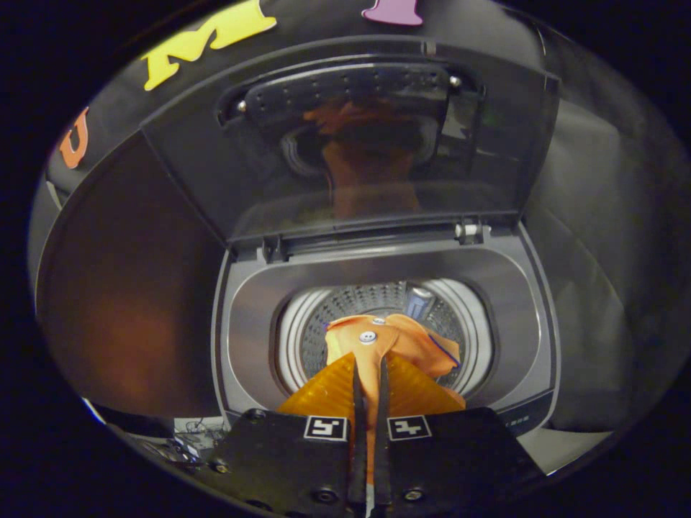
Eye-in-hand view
The camera sees the spot at x=330, y=212 at a depth of 23.0 cm.
The camera sees the spot at x=486, y=248 at a depth of 21.3 cm.
From the viewpoint of this photo, the spot at x=339, y=244 is 25.1 cm away.
